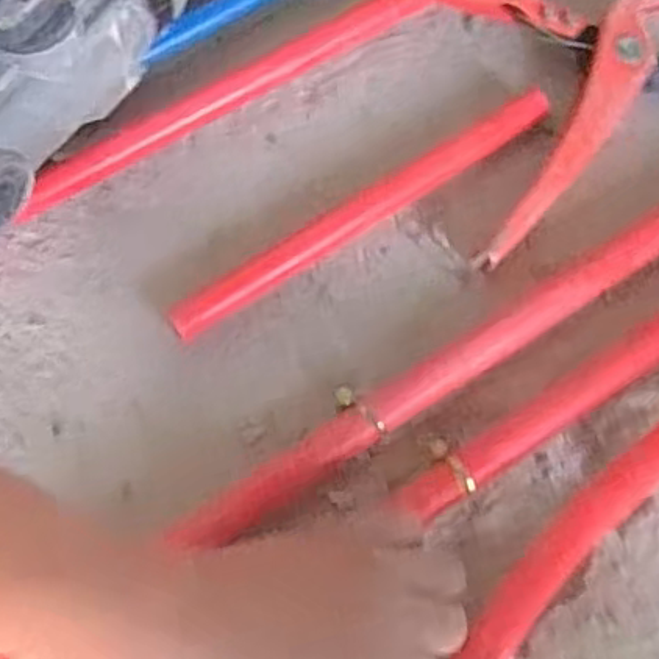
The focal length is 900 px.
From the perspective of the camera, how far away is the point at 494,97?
0.526 metres

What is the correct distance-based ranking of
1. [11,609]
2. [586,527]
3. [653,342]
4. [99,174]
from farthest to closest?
[99,174] > [653,342] > [586,527] > [11,609]

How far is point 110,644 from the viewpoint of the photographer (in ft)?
1.101

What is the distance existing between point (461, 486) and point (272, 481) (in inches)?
3.50

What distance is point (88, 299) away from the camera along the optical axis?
490 millimetres

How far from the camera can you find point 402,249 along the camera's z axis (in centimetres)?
48.9

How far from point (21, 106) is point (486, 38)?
277 millimetres

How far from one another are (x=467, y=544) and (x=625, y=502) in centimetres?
8.3

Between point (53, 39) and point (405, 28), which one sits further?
point (405, 28)

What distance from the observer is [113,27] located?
45.8 cm

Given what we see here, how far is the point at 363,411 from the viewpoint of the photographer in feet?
1.443

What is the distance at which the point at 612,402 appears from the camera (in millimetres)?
458

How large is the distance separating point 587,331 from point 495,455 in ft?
0.295

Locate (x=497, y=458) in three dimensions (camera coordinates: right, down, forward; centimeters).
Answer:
(8.0, 6.1, 43.4)

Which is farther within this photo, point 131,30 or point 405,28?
point 405,28

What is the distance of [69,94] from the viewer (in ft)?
1.456

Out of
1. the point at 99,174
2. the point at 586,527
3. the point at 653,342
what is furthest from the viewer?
the point at 99,174

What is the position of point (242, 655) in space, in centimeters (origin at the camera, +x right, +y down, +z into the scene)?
(-3.3, 12.5, 35.1)

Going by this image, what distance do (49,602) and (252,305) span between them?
0.197 m

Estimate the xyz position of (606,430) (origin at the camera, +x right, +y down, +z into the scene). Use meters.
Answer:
(0.138, 0.050, 0.457)

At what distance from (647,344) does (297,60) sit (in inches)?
9.81

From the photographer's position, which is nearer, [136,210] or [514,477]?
[514,477]

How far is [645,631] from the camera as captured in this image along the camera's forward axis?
0.419 metres
